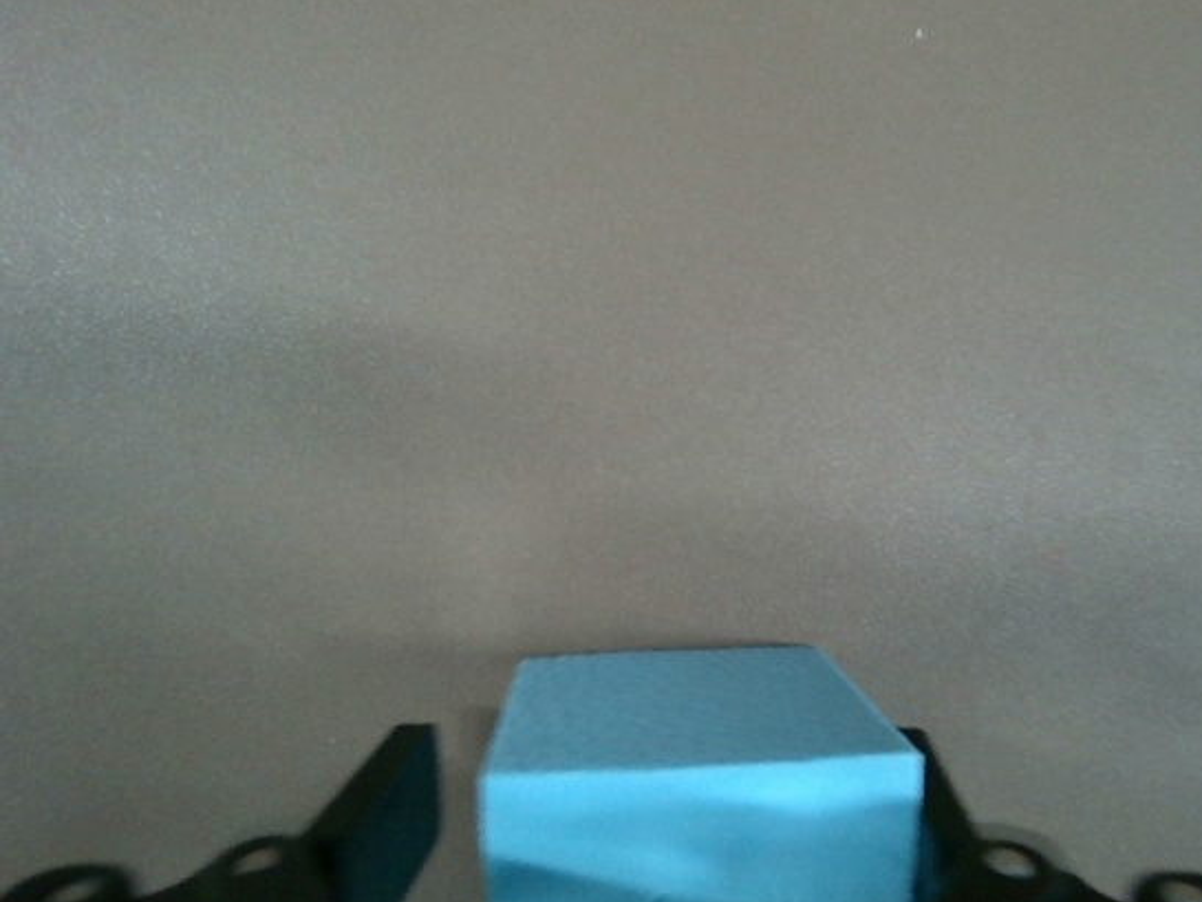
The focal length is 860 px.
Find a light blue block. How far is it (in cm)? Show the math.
Location: (702, 814)
Endpoints: (481, 813), (918, 813)
Apparent span = 918 - 481 = 437 px
Real span ≈ 5.8 cm
Distance = focal length * real span / apparent span = 860 * 5.8 / 437 = 11.4 cm
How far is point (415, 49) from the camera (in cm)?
16.2
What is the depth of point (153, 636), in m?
0.159
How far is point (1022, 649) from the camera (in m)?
0.181
